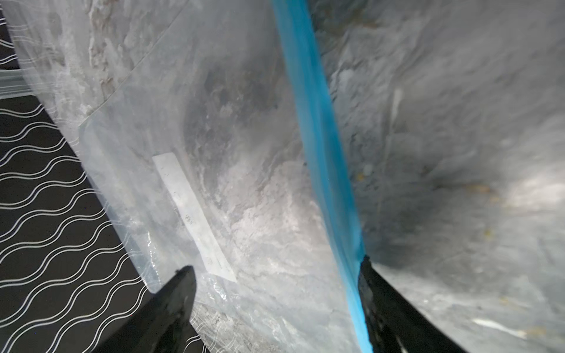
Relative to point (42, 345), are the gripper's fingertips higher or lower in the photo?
higher
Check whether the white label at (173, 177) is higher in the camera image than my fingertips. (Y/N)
Y
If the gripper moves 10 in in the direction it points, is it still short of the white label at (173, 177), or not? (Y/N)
N
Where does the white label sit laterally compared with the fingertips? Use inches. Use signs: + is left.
+3.9
